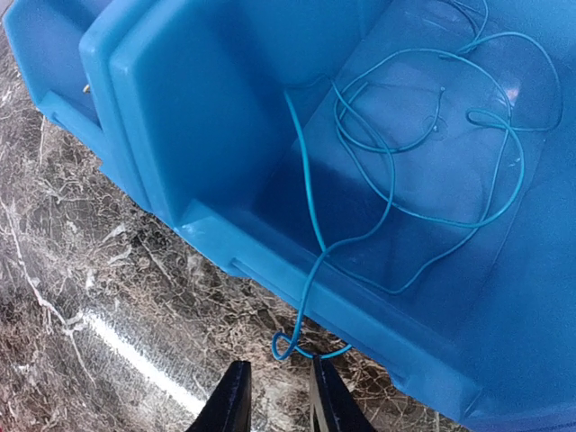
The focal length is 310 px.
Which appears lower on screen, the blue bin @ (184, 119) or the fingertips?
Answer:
the fingertips
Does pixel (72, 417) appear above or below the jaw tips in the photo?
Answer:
below
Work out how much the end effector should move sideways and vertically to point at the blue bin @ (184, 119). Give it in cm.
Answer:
2.9 cm left, 7.6 cm up
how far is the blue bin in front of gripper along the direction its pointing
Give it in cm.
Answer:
about 3.0 cm
